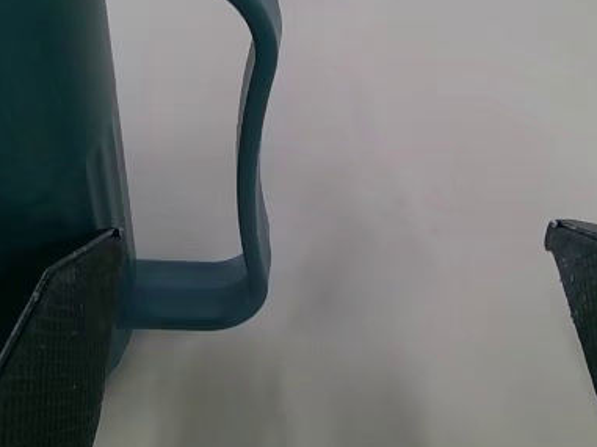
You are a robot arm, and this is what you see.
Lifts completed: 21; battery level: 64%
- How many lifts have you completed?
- 21 lifts
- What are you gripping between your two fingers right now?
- Nothing, the fingers are apart
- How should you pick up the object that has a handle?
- Close your fingers firmly around the handle and lift it slowly, keeping it upright in case there is something inside.
- In three-dimensional space, how far apart are pixel (358, 316) and the handle located at (254, 138) (inches)? A rough figure will do. Format: JSON
- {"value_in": 2}
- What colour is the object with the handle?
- Dark teal
